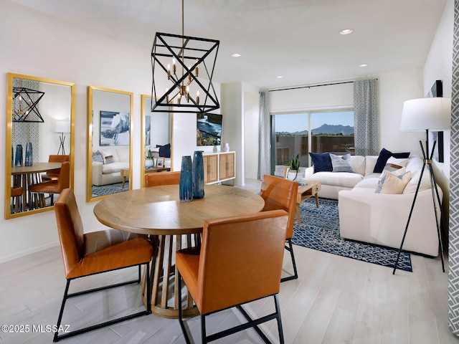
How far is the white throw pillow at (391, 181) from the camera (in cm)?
296.2
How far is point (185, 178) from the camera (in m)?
1.98
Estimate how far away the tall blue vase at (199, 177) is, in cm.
204.7
